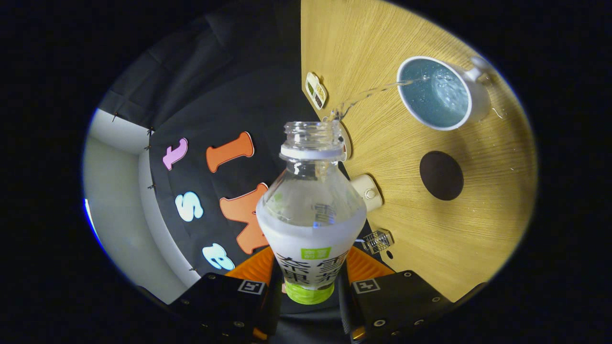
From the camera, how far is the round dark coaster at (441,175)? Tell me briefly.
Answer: 20.7 cm, roughly.
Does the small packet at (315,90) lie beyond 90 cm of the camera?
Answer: no
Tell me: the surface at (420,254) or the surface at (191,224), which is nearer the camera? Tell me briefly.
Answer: Going with the surface at (420,254).
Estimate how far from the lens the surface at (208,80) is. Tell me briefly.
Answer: 73.1 cm, roughly.
